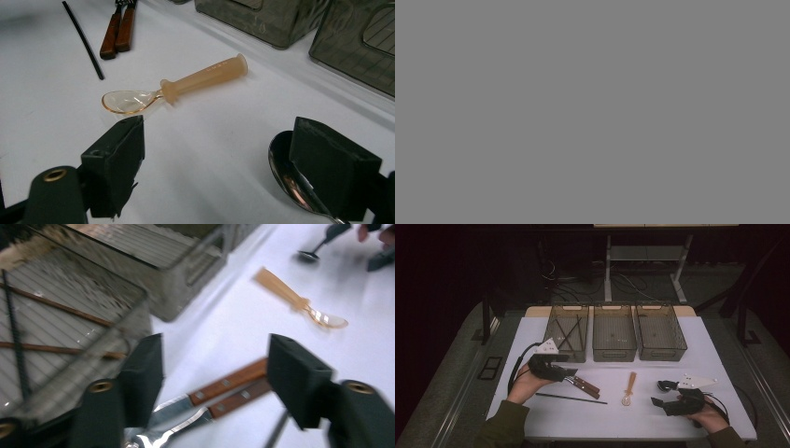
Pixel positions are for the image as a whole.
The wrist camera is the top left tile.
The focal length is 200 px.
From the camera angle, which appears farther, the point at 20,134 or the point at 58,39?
the point at 58,39

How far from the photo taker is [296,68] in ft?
0.629

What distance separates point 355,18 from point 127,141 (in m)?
0.182

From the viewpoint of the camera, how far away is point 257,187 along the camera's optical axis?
0.127m

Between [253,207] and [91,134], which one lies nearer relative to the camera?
[253,207]

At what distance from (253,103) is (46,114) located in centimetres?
18.8

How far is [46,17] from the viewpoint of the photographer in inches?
12.77

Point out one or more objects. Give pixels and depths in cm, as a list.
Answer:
- metal spoon (289, 179): 11.3 cm

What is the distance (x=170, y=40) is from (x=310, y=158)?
0.209 m

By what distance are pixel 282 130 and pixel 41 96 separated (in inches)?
9.01

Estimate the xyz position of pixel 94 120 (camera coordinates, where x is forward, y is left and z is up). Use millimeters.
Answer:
(176, 89, -7)

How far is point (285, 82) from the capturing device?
0.182 meters

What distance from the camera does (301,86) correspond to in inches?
6.97

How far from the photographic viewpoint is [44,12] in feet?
1.108

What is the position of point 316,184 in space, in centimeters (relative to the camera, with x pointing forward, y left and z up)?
(7.6, -4.5, -2.7)

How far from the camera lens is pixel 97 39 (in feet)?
0.866

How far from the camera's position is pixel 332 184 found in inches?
2.67

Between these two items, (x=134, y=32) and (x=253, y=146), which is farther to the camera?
(x=134, y=32)
